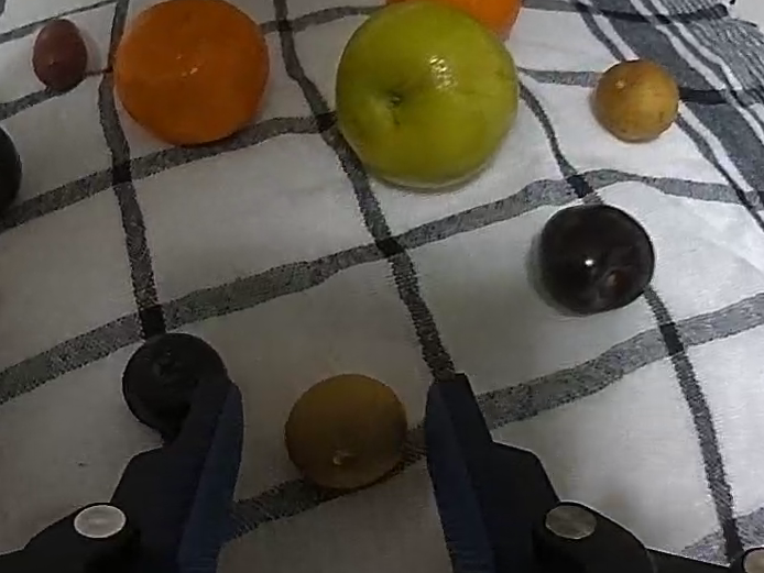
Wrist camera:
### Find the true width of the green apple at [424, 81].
5cm.

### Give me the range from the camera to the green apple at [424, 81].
16cm.

